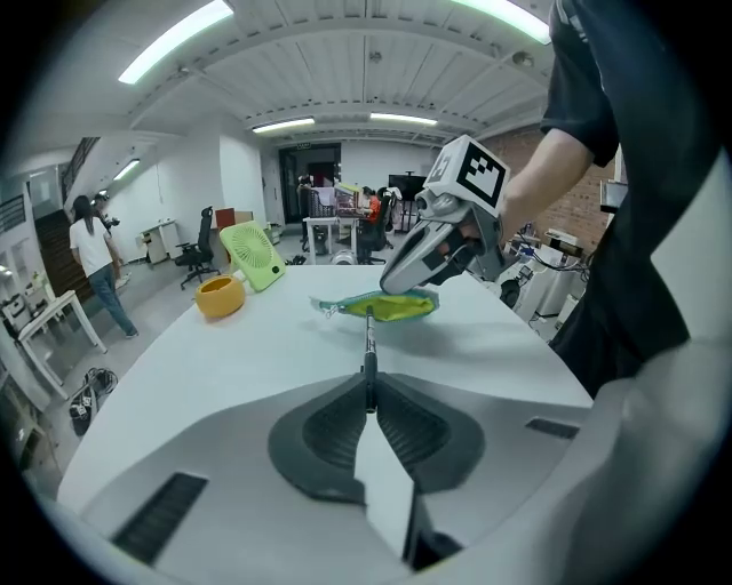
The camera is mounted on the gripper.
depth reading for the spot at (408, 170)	4.19 m
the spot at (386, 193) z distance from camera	1.96 m
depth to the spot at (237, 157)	2.30 m
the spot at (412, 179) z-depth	4.05 m
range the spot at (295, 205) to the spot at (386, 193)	3.75 m
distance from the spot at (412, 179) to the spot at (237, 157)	4.08 m
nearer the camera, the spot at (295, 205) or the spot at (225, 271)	the spot at (225, 271)
